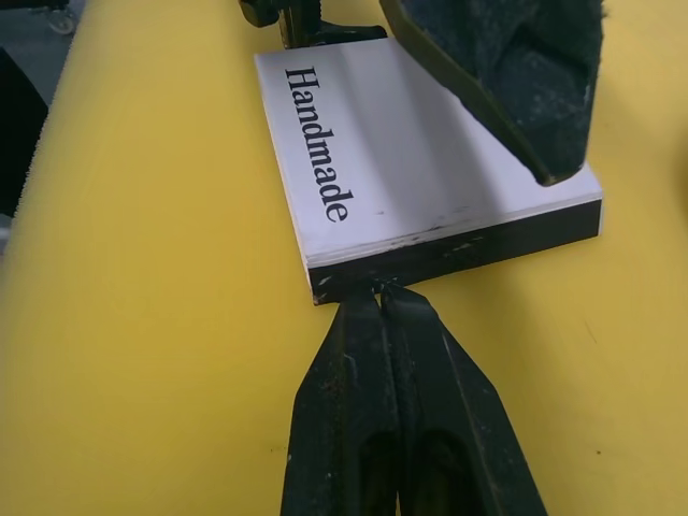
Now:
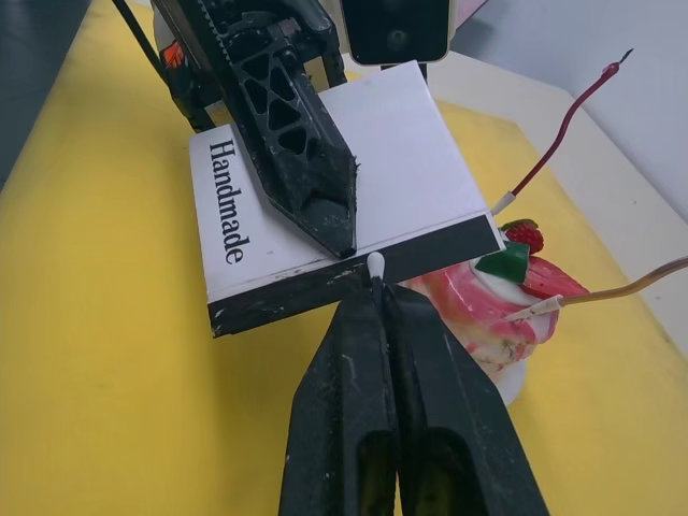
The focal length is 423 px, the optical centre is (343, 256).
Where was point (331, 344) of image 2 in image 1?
on the gripper
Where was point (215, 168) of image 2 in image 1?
moved
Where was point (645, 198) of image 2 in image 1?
out of view
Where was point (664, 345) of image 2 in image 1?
out of view
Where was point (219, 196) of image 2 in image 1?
moved
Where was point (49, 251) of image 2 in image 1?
[115, 176]
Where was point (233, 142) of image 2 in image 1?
moved
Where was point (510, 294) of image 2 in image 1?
out of view
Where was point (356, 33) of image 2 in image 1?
out of view
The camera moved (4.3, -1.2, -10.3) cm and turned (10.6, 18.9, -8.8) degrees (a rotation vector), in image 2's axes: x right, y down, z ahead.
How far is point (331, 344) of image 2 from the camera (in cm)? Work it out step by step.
Same point in image 1: it moves with the camera, so can't triangulate
Depth ≈ 7.6 cm
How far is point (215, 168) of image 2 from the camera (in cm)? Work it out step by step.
Same point in image 1: it moved, so can't triangulate
Depth ≈ 13.4 cm
